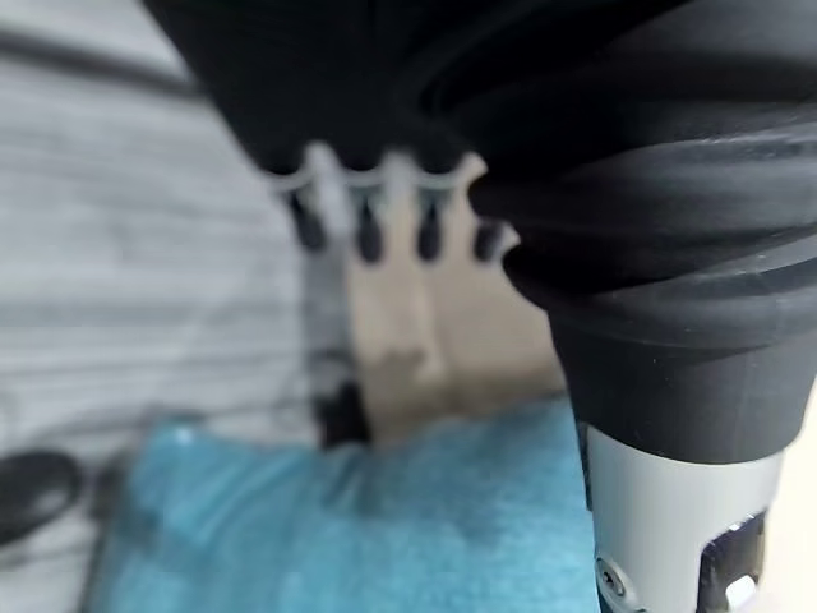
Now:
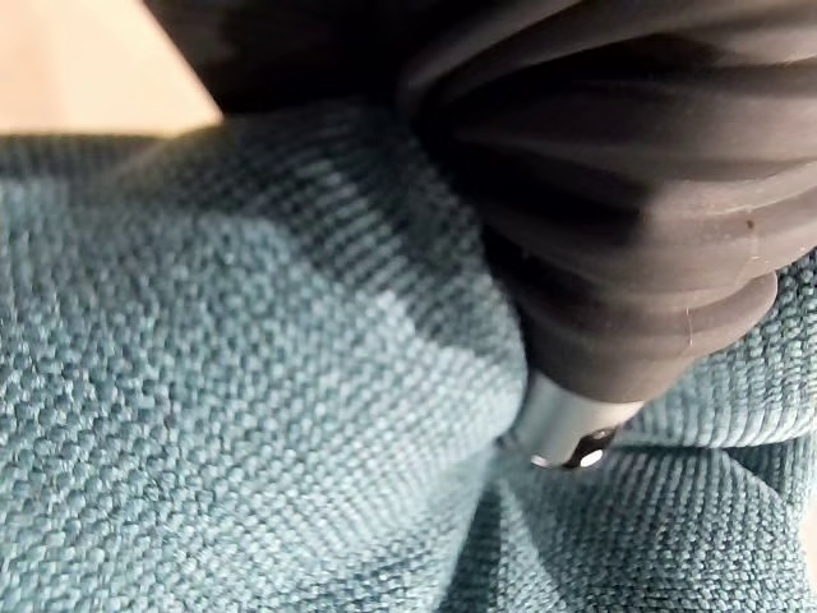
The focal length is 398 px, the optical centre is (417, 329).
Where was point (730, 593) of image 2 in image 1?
out of view
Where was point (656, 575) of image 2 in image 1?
out of view
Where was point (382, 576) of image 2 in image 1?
out of view
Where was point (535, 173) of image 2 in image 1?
moved
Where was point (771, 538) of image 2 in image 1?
out of view
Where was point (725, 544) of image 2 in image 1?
out of view
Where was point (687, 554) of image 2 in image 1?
out of view
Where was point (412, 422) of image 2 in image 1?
out of view
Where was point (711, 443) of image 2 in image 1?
out of view
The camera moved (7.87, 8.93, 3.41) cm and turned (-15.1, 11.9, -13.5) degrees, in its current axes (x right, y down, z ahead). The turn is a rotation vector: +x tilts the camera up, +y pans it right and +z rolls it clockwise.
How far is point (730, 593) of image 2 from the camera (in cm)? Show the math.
In image 1: out of view, so can't triangulate
Depth by eye ≈ 7.3 cm
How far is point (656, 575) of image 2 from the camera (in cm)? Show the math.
In image 1: out of view, so can't triangulate
Depth by eye ≈ 7.6 cm
